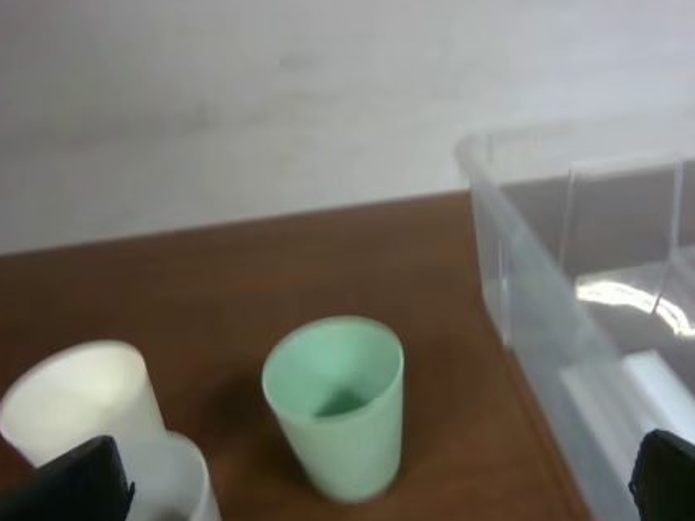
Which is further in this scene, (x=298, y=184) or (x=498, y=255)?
(x=298, y=184)

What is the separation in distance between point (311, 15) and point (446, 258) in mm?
282

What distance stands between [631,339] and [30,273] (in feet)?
2.026

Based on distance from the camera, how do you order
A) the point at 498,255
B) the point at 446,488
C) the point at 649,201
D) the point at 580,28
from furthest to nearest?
the point at 580,28
the point at 649,201
the point at 498,255
the point at 446,488

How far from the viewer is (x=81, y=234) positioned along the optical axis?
26.29 inches

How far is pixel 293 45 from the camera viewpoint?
56.4 centimetres

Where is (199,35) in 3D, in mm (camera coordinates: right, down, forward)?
(-150, -230, 560)

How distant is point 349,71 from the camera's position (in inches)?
22.73

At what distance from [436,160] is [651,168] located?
0.842 feet

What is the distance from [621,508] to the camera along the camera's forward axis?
0.864 ft

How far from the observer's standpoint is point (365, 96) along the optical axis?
0.590 meters

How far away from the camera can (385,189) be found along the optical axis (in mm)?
643

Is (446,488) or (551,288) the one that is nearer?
(551,288)

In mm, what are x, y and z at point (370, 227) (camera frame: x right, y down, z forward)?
(26, -36, 596)

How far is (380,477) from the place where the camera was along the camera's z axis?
300 mm

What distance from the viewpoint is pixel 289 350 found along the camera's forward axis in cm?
31.2

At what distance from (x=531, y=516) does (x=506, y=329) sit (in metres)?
0.142

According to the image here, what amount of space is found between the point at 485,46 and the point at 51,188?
51.3cm

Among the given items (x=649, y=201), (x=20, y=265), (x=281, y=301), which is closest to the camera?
(x=649, y=201)

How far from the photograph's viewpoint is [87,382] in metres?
0.340

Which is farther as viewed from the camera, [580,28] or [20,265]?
[20,265]

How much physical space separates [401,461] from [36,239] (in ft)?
1.815

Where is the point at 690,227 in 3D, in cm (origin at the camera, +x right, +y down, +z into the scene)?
(29.9, -2.9, 44.3)
